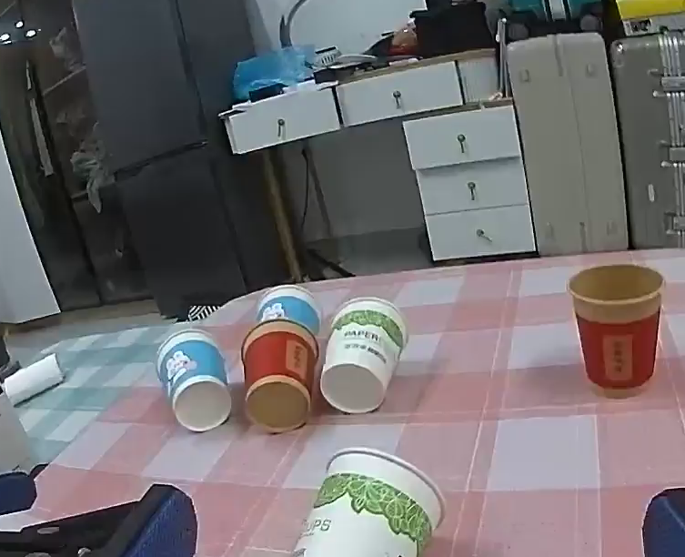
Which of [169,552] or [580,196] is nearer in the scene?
[169,552]

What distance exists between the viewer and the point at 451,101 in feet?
5.477

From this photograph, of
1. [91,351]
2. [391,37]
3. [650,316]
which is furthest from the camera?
[391,37]

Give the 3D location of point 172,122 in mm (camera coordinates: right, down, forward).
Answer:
(-657, -600, 2011)

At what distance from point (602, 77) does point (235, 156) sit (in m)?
1.354

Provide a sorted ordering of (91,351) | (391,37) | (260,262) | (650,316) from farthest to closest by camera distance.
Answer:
(260,262) → (391,37) → (91,351) → (650,316)

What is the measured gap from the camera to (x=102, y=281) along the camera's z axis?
262.7 centimetres

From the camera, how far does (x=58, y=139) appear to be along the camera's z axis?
240.0 cm

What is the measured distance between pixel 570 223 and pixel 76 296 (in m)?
2.412

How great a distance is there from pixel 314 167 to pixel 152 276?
0.841 m

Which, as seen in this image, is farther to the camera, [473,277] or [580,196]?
[580,196]

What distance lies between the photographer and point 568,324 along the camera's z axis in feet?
1.669

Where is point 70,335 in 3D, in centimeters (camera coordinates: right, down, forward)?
(-135.1, 24.3, 251.6)

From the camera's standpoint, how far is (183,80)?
193.0cm

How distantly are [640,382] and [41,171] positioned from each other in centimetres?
282.1

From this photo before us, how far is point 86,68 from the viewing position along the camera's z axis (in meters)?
2.049

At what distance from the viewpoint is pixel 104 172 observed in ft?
7.791

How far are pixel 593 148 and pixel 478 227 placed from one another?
1.520 ft

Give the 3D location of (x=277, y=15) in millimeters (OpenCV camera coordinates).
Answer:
(-308, -1150, 2240)

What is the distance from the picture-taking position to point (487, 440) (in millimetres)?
379

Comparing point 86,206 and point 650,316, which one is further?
point 86,206

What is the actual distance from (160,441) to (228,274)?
172.1cm

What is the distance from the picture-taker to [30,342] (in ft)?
8.819
